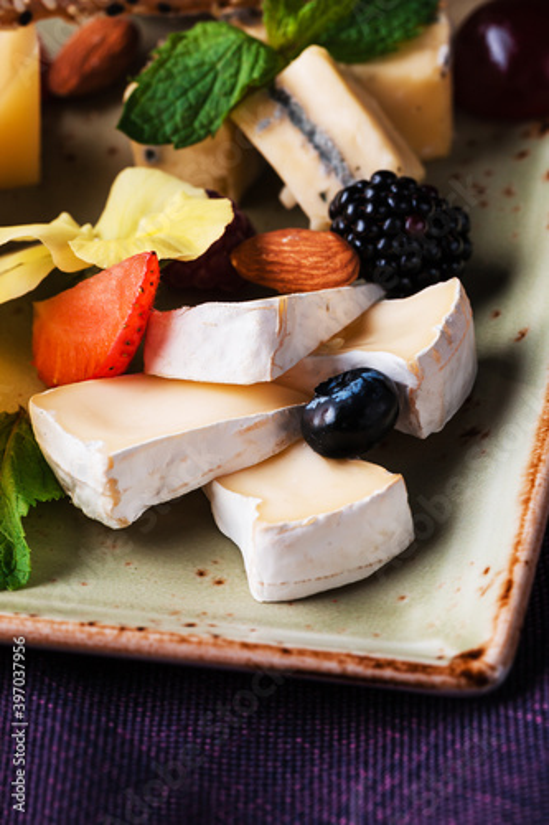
Looking through the camera, the mint leaf @ [197, 84] is about 12.6 inches away.
As far as I can tell, the sliced strawberry @ [94, 322] is 11.0 inches from the camera.
Measured from the camera, the farther of the brie wedge @ [155, 438] and the yellow hard cheese block @ [416, 89] is the yellow hard cheese block.
From the lens, the blackberry @ [401, 231] is about 11.5 inches away.
